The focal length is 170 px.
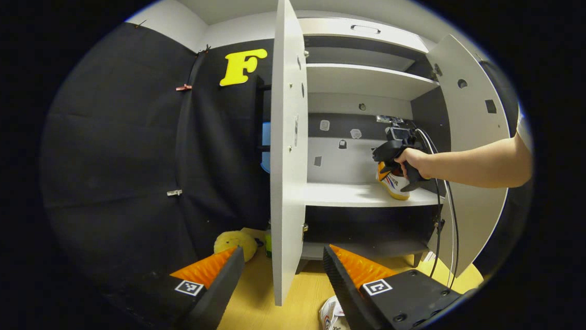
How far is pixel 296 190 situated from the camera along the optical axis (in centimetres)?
26.4

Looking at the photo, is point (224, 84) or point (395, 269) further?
point (224, 84)

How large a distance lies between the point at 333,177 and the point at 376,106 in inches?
16.32

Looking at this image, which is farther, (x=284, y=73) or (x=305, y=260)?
(x=305, y=260)

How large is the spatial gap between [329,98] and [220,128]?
585 mm

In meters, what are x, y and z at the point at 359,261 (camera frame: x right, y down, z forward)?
(0.055, 0.086, 0.103)

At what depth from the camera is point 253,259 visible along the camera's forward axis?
53.2cm

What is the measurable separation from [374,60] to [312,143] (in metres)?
0.533

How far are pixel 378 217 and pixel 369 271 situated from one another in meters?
0.664

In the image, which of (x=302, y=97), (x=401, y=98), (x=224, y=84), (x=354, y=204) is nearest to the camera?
(x=302, y=97)

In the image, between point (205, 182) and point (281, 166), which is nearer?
point (281, 166)

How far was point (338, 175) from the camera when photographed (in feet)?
2.229

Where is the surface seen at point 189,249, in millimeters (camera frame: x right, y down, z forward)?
(-640, 594, 749)

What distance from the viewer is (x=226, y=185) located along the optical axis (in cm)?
83.0

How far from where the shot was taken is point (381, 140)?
63.5 cm

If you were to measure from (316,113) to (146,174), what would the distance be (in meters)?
0.873

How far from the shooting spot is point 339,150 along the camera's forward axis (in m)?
0.672

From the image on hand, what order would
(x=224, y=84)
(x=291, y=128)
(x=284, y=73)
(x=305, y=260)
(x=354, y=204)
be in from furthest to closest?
(x=224, y=84)
(x=305, y=260)
(x=354, y=204)
(x=291, y=128)
(x=284, y=73)

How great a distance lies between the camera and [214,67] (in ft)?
2.689

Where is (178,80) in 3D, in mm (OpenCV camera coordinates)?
(-709, -621, 722)

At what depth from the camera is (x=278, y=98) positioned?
163 millimetres

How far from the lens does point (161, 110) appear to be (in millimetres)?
644

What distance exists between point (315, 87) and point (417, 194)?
23.35 inches
